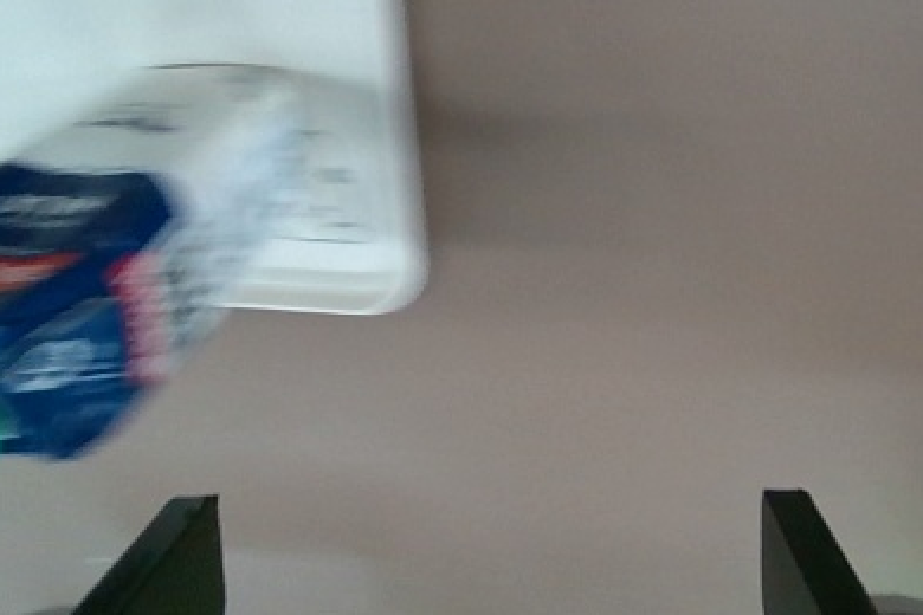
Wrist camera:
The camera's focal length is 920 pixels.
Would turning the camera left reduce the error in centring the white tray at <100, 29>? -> yes
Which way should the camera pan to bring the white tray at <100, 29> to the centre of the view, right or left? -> left
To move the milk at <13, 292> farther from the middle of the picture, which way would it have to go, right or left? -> left
